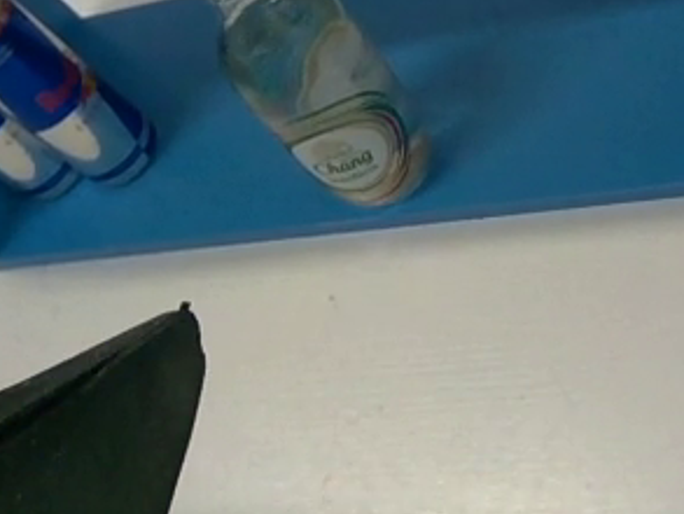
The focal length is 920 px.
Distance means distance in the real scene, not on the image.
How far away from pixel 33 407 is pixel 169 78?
1.782 ft

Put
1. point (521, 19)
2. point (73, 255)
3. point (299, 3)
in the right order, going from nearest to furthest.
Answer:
point (299, 3) → point (521, 19) → point (73, 255)

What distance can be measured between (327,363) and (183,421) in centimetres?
33.5

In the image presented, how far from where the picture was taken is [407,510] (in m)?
0.427

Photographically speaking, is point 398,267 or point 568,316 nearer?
point 568,316

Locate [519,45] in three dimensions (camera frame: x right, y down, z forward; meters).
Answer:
(0.099, -0.118, 0.503)

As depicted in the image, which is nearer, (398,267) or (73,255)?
(398,267)

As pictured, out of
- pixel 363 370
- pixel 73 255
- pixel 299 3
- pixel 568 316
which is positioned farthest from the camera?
pixel 73 255

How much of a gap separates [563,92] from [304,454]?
0.748ft

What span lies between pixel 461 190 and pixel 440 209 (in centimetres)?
1.5

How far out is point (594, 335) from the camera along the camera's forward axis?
1.370ft

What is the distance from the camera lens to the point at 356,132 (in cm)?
44.2

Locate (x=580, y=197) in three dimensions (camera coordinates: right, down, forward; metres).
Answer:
(0.118, -0.029, 0.444)

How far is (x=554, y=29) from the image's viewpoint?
1.628 feet

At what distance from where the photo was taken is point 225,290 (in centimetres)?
53.7

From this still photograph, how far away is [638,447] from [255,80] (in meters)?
0.233

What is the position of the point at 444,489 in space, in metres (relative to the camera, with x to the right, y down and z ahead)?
(0.047, 0.106, 0.422)

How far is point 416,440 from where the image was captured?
440 millimetres

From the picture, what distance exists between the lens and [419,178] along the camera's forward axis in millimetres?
488

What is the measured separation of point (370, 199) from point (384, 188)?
0.012 meters

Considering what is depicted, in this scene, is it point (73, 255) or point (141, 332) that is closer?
point (141, 332)

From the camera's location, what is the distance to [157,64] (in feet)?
2.102

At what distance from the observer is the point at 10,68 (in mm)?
511
